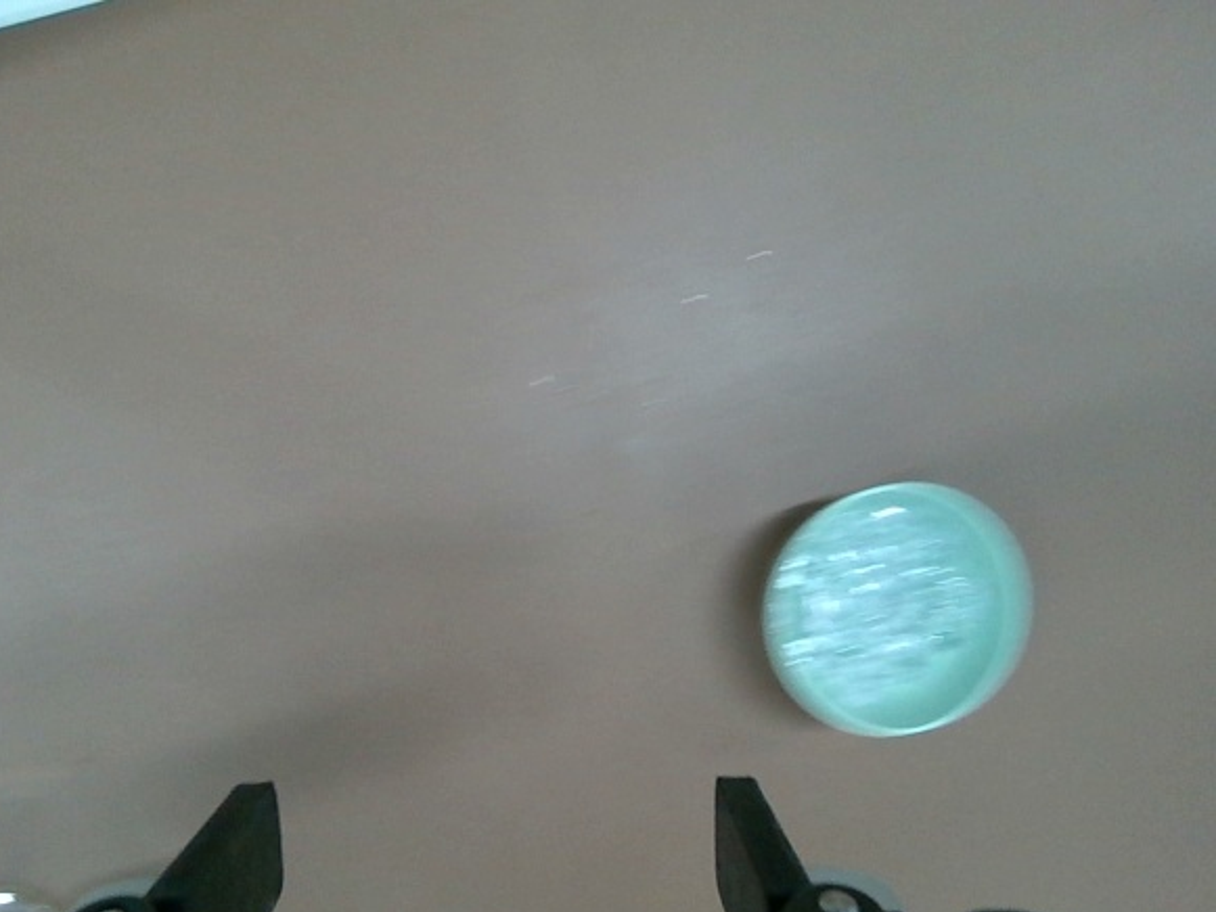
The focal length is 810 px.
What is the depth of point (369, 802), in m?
0.47
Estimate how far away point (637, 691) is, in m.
0.48
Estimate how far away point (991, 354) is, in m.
0.47
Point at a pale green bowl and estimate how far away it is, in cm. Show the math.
Pixel: (896, 595)
Endpoints: (762, 609), (1030, 609)
Size in the image = 1030 - 762 = 268 px
Actual size ≈ 14.0 cm
Depth = focal length * actual size / size in the image = 810 * 14.0 / 268 = 42.3 cm
